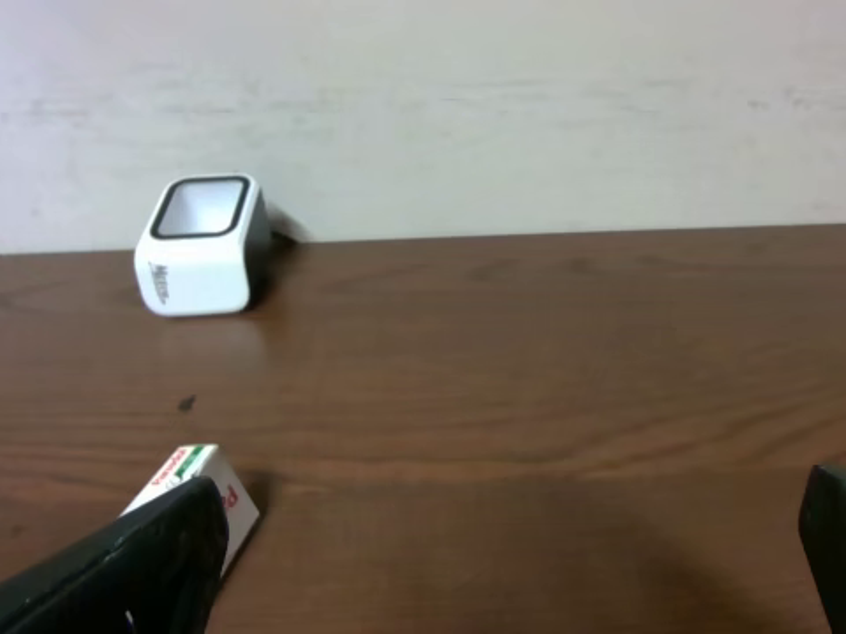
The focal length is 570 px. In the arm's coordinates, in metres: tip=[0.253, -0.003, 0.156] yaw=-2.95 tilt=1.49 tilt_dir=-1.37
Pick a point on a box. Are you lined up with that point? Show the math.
Box: pixel (196, 458)
Where the gripper would land if lowered straight down: below the image
Gap right in the image ≈ -0.149 m
Gap up in the image ≈ 0.132 m
Image right, in the arm's axes = (cos(yaw), sin(yaw)) = (cos(-2.95), sin(-2.95)) = (-0.982, -0.190)
Image up, in the arm's axes = (-sin(yaw), cos(yaw)) = (0.190, -0.982)
Move = gap right × image right + gap up × image up = -0.149 × (-0.982, -0.190) + 0.132 × (0.190, -0.982) = (0.171, -0.101) m
Target = tip + move = (0.253, -0.003) + (0.171, -0.101) = (0.424, -0.104) m
Length of the move = √(0.171² + (-0.101)²) = 0.199 m
Lined up (within 0.02 m)? 0.199 ≥ 0.02, so no
